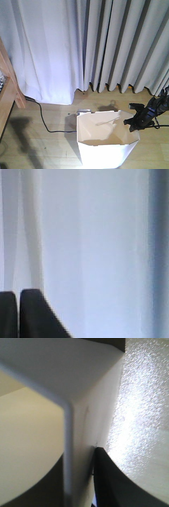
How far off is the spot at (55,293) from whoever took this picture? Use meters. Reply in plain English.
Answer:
Maybe 0.89 m.
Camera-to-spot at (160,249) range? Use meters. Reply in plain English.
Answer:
About 1.01 m from the camera.
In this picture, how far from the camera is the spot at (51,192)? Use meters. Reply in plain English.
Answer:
0.81 m or so.
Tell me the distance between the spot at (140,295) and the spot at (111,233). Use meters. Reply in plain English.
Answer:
Around 0.15 m.
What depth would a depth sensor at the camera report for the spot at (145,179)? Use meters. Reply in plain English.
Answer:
0.84 m.
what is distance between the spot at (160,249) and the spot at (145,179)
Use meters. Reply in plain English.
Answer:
approx 0.22 m
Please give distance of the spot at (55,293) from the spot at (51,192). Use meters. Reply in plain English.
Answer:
approx 0.22 m
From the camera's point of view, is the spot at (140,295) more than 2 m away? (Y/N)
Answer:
N
